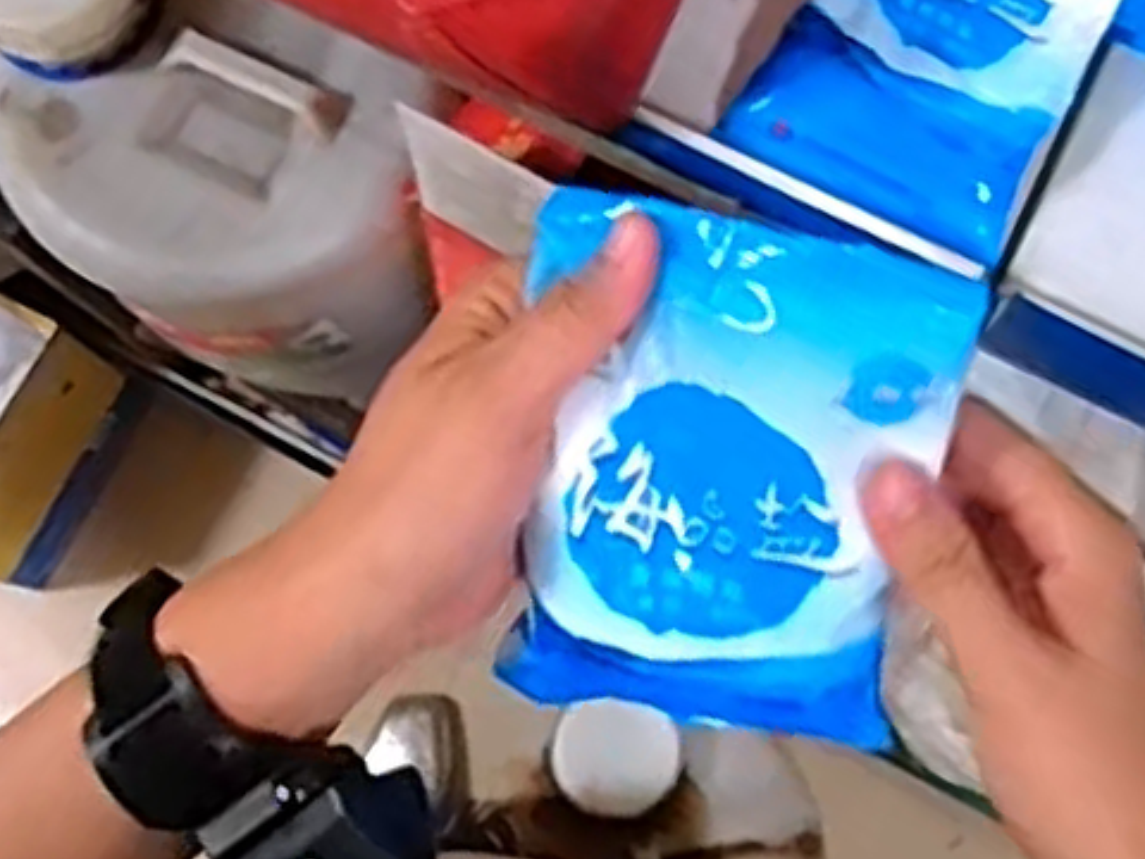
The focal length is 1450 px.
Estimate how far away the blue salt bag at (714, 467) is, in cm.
37.2
